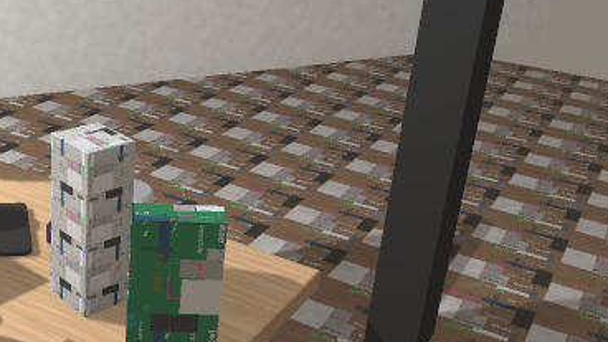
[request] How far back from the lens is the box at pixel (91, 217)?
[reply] 87.5 cm.
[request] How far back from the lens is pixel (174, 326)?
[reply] 84.3 cm.
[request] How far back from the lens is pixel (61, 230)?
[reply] 91.0 cm.
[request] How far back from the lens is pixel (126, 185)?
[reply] 89.9 cm.
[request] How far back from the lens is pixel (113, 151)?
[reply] 86.7 cm.
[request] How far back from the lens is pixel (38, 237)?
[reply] 107.2 cm.
